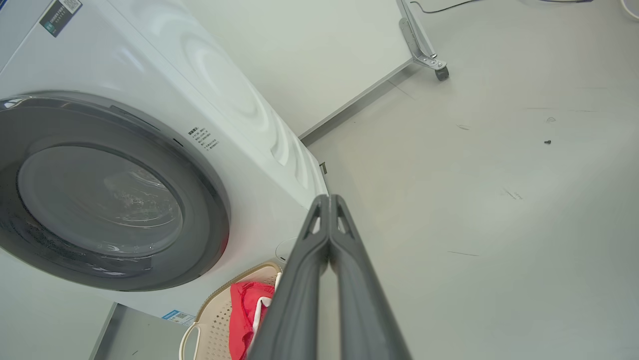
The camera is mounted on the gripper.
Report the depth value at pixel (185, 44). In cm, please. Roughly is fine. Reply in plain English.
From the lens, pixel (185, 44) is about 50 centimeters away.

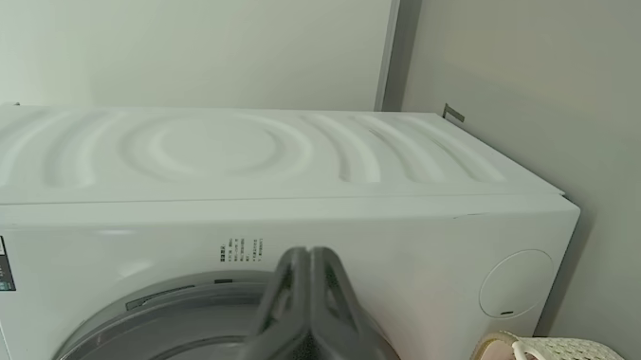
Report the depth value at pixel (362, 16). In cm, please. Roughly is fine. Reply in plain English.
From the lens, pixel (362, 16) is about 107 centimeters away.

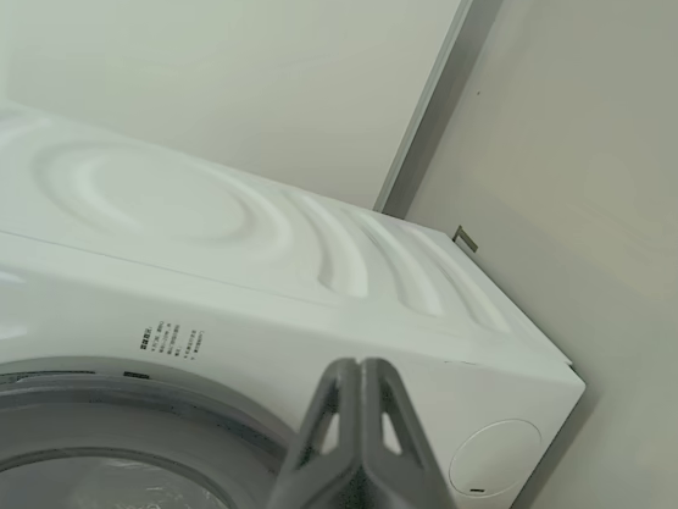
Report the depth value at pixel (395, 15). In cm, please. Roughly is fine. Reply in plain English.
From the lens, pixel (395, 15) is about 105 centimeters away.

